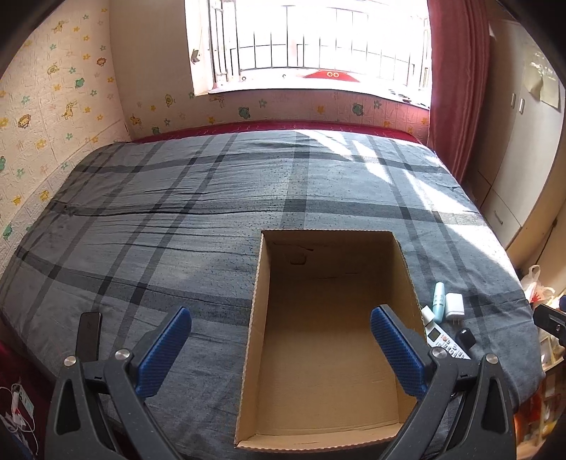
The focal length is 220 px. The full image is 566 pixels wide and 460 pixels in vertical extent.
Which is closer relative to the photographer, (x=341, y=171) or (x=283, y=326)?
(x=283, y=326)

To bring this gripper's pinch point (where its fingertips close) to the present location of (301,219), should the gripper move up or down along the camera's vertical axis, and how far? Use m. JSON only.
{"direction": "up", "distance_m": 0.096}

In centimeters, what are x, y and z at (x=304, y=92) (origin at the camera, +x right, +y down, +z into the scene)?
(15.1, -89.4, 104.6)

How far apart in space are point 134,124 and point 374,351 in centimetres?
189.9

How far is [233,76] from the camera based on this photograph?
141.5cm

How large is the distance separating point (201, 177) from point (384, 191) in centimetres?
60.1

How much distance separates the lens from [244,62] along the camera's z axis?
132.6 centimetres

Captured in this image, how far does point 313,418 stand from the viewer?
0.771 feet

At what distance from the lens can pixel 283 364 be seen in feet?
0.973

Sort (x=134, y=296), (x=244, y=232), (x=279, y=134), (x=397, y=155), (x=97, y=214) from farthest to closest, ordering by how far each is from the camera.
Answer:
(x=279, y=134) > (x=397, y=155) > (x=97, y=214) > (x=244, y=232) > (x=134, y=296)

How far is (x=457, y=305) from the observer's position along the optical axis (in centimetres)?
30.7

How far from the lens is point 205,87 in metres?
1.138

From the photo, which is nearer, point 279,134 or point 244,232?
point 244,232

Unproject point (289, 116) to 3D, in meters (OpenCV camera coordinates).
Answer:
(0.062, -0.788, 1.173)

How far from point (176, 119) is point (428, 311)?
1.650 meters

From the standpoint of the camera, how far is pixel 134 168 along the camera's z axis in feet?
2.622

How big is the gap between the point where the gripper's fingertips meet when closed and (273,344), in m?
0.226

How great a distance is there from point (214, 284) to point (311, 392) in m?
0.264

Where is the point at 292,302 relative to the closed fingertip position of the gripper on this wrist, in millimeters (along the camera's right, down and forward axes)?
(23, 66, 241)

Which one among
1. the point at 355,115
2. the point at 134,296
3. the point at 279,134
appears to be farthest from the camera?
the point at 355,115

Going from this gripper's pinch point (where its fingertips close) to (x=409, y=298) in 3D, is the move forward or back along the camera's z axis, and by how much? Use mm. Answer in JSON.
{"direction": "forward", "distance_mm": 127}

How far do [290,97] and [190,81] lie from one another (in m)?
0.649

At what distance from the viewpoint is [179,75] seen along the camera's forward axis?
3.177 feet

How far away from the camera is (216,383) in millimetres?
272

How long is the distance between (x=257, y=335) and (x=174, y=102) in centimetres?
152.8

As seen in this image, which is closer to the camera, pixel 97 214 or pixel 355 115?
pixel 97 214

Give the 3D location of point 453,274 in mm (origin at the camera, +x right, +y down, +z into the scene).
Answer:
(399, 67, 377)
